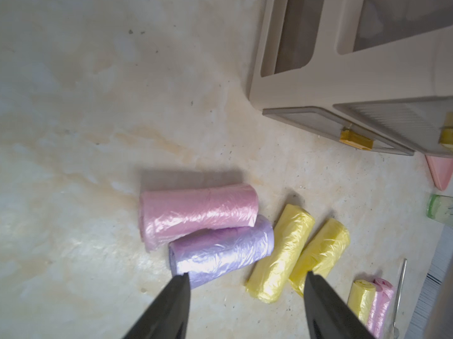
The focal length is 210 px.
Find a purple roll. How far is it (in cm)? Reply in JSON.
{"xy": [210, 253], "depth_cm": 17.6}
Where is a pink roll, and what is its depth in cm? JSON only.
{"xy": [180, 212], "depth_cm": 15.8}
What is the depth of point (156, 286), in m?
0.183
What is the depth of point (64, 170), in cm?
13.8
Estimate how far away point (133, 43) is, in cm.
14.8
